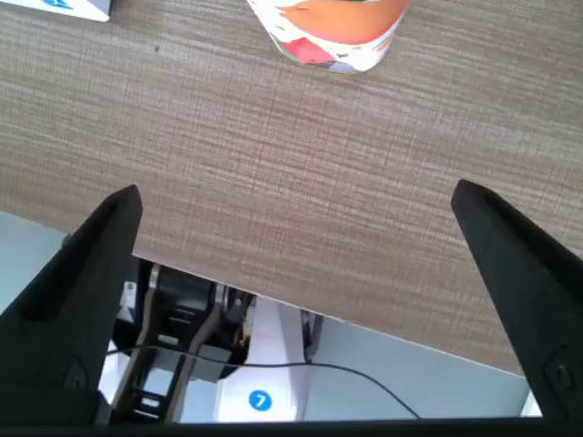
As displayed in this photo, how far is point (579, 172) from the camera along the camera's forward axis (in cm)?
21.8

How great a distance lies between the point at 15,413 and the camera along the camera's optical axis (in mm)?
53

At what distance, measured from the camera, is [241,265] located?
0.25 meters

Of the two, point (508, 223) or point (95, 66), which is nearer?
point (508, 223)

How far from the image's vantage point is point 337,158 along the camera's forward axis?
229mm

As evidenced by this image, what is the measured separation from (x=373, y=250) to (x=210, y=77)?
0.14m

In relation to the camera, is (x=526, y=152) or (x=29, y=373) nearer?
(x=29, y=373)

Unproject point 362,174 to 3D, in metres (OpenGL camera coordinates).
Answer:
(0.040, 0.025, -0.229)

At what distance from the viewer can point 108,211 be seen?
0.10 m

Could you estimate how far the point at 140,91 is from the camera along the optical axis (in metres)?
0.23

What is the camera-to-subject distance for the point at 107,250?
0.09 metres

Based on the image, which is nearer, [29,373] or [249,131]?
[29,373]

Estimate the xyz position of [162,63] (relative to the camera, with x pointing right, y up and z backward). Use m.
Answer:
(-0.077, 0.093, -0.231)

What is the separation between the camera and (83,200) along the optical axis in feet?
0.82

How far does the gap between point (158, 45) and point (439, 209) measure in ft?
0.62

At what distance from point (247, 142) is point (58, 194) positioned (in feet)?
0.44

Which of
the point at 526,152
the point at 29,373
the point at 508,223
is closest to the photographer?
the point at 29,373

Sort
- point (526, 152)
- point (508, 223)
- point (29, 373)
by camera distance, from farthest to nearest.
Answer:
point (526, 152), point (508, 223), point (29, 373)

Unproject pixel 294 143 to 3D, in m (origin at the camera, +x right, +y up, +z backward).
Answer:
(0.002, 0.043, -0.230)

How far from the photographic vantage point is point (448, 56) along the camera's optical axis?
0.703ft

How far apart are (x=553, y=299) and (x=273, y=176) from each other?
0.557 feet

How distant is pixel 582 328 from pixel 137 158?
0.758 ft

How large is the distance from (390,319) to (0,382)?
0.702ft
